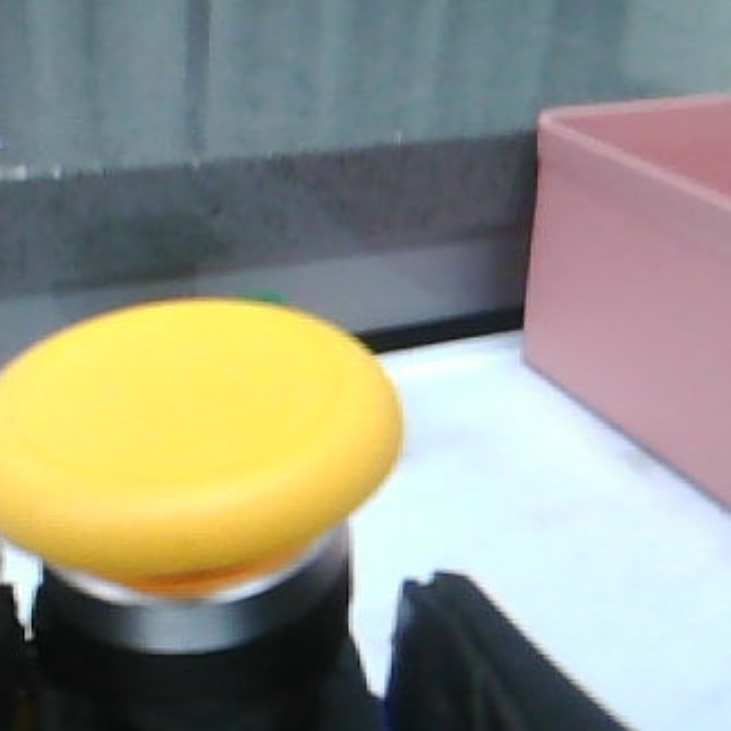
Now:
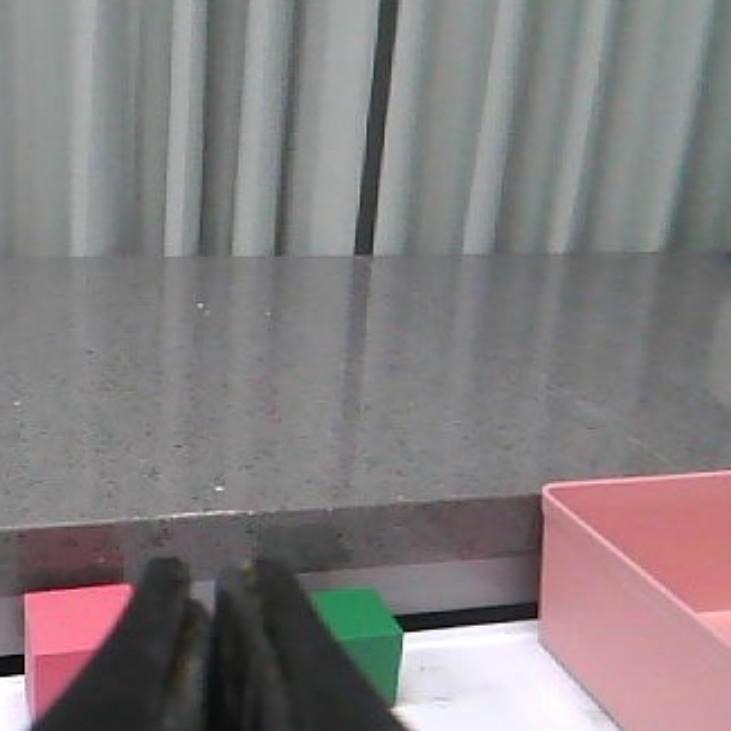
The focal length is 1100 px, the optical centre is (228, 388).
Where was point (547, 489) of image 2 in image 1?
[550, 119]
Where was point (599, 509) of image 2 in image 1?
[622, 146]
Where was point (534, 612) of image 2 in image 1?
[514, 319]
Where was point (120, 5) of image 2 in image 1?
out of view
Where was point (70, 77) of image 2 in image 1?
out of view
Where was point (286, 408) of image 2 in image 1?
[109, 45]
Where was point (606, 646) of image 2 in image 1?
[663, 353]
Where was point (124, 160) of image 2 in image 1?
out of view
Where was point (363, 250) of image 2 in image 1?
out of view
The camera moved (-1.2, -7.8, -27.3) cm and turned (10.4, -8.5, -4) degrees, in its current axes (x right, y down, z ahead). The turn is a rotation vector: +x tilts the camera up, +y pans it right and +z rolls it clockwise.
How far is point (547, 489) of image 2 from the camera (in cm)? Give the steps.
Match in image 1: (550, 119)
Lens distortion: small
Corrected for the turn = (550, 119) rotated by (-10.4, 8.5, 4) degrees = (738, 344)
Shift in x = 738 - 547 = 191 px
Pixels from centre = 738 - 228 = 510 px
Depth = (focal length · move right - pixels from centre · move ahead) / shift = (1100 · (-1.2) - 510 · (-27.3)) / 191 = (-1320 - (-13923)) / 191 = 12603 / 191 = 66.0 cm
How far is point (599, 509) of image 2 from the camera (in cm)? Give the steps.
Match in image 1: (622, 146)
Lens distortion: small
Corrected for the turn = (622, 146) rotated by (-10.4, 8.5, 4) degrees = (817, 375)
Shift in x = 817 - 599 = 218 px
Pixels from centre = 817 - 228 = 589 px
Depth = (focal length · move right - pixels from centre · move ahead) / shift = (1100 · (-1.2) - 589 · (-27.3)) / 218 = (-1320 - (-16079.7)) / 218 = 14759.7 / 218 = 67.7 cm
